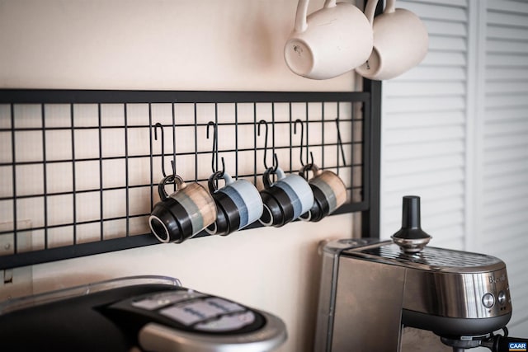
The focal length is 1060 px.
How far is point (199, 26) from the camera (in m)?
1.209
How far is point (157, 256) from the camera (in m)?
1.201
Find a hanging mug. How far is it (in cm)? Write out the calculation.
Pixel: (181, 211)
Opposite edges: (154, 235), (205, 190)
Span in pixels = √((205 - 154)² + (235 - 190)²) = 68 px
Real span ≈ 7.3 cm
Distance from the camera = focal length · real span / span in pixels = 1060 · 7.3 / 68 = 113.8 cm
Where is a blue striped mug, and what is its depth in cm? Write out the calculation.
Pixel: (233, 204)
Opposite edges: (226, 172), (233, 231)
Span in pixels = √((233 - 226)² + (231 - 172)²) = 59 px
Real span ≈ 6.6 cm
Distance from the camera = focal length · real span / span in pixels = 1060 · 6.6 / 59 = 118.6 cm
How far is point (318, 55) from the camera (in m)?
1.180
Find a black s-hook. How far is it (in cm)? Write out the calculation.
Pixel: (215, 149)
Opposite edges: (211, 121), (219, 176)
Span in pixels = √((219 - 211)² + (176 - 121)²) = 56 px
Real span ≈ 6.5 cm
Distance from the camera = focal length · real span / span in pixels = 1060 · 6.5 / 56 = 123.0 cm
